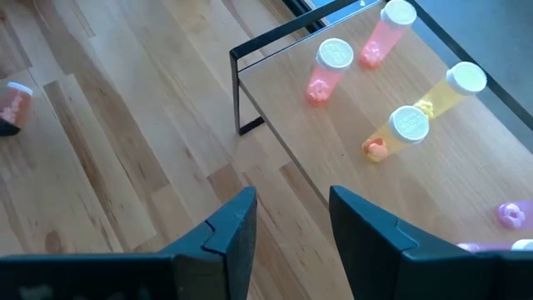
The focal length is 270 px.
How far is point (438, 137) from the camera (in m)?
0.256
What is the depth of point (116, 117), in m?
0.393
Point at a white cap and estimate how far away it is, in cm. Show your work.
Position in the image: (465, 75)
Edges: (456, 64), (476, 92)
Size in pixels = √((476 − 456)² + (92 − 64)²) = 34 px
Real size ≈ 2.6 cm
Distance = focal length × real size / size in pixels = 270 × 2.6 / 34 = 20.6 cm
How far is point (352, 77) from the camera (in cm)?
27.3
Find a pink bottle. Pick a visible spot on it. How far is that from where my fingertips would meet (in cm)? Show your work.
Where the fingertips would meet: at (298, 196), depth ≈ 10.9 cm
Pink bottle: at (398, 12), depth ≈ 22.1 cm
Ahead = object depth − fingertip depth = 22.1 − 10.9 = 11.2 cm
Right of the fingertips ≈ 9.4 cm
Down from the fingertips ≈ -13.2 cm
Distance = √(ahead² + right² + down²) = √(11.2² + 9.4² + (-13.2)²) = 19.7 cm
